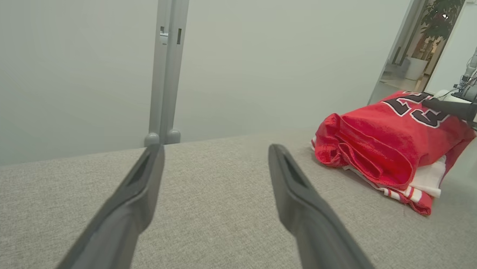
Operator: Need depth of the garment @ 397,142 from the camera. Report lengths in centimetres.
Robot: Looks like 37.5 centimetres.
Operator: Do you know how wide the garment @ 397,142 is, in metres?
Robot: I'd say 0.172 metres.
